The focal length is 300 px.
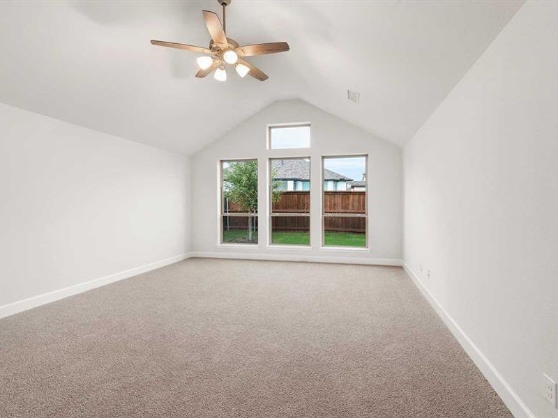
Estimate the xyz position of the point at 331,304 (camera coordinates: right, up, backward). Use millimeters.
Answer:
(619, -1107, -3441)

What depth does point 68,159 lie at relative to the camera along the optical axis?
394cm

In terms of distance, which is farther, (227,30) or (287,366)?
(227,30)

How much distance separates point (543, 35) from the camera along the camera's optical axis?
135 cm

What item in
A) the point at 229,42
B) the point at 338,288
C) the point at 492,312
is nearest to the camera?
the point at 492,312

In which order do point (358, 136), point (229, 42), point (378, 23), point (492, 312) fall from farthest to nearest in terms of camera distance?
point (358, 136) → point (229, 42) → point (378, 23) → point (492, 312)

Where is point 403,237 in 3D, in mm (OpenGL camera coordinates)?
(2308, -533, -5413)

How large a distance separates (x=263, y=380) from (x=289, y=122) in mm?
5045

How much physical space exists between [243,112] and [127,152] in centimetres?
222

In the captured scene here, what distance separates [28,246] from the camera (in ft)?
11.4

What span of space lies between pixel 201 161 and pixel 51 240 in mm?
3365

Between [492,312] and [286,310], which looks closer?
[492,312]

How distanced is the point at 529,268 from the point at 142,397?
2259 mm

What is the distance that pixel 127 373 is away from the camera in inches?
80.9

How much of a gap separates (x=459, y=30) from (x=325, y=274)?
12.4ft

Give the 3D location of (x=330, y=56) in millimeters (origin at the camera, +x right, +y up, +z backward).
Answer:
(559, 1654, -3192)

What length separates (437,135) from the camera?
3115 millimetres

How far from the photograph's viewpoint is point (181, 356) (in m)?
2.29

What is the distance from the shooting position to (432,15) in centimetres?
188

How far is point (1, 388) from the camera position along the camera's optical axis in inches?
75.5

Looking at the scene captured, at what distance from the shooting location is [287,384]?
189 centimetres

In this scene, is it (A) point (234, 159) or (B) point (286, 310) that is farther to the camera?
(A) point (234, 159)

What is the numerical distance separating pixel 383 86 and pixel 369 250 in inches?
129
